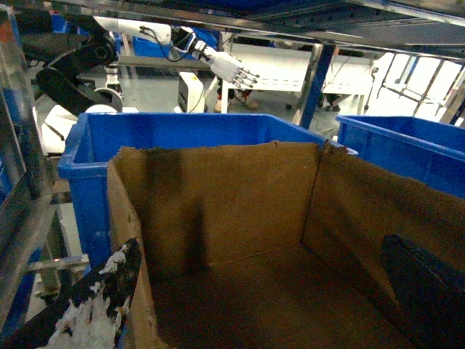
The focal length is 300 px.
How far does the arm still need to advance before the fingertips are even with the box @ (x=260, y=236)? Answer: 11.4 in
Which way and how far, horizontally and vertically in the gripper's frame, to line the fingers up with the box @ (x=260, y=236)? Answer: right by 1.1 in and down by 9.8 in
